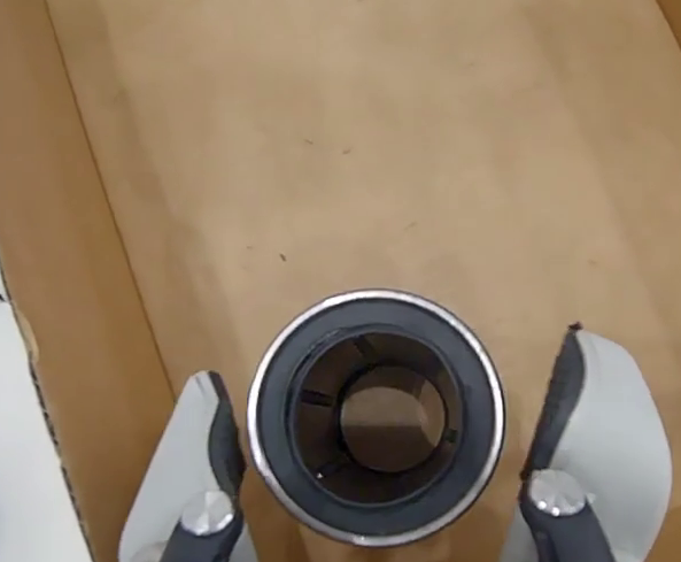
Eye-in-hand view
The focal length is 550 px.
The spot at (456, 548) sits 6.1 inches from the camera.
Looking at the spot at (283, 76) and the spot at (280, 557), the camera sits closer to the spot at (280, 557).
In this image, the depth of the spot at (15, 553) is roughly 7.3 inches.
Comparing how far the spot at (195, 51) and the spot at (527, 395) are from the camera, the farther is the spot at (195, 51).
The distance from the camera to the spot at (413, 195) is 7.3 inches.
